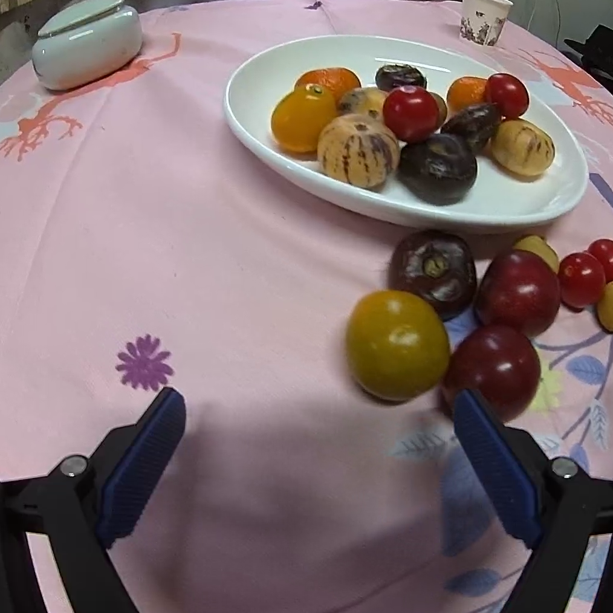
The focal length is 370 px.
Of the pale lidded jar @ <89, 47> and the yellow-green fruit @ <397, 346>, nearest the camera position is the yellow-green fruit.
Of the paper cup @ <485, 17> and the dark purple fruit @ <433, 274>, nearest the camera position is the dark purple fruit.
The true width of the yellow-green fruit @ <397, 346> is 1.5in.
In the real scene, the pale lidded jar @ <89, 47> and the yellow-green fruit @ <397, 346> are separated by 16.0in, point to point.
